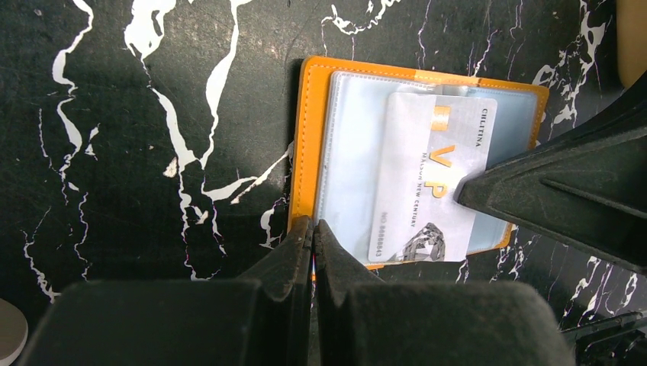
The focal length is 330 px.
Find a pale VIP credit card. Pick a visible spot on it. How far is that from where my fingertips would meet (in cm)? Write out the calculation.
Where the fingertips would meet: at (312, 225), depth ≈ 14.9 cm
Pale VIP credit card: at (439, 125), depth ≈ 15.6 cm
Forward = object depth - fingertip depth = 15.6 - 14.9 = 0.7 cm
Right of the fingertips ≈ 6.0 cm
Down from the fingertips ≈ -4.6 cm
Distance = sqrt(forward^2 + right^2 + down^2) = sqrt(0.7^2 + 6.0^2 + (-4.6)^2) = 7.6 cm
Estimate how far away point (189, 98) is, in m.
0.121
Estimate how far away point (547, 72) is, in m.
0.201
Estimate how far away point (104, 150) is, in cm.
11.3
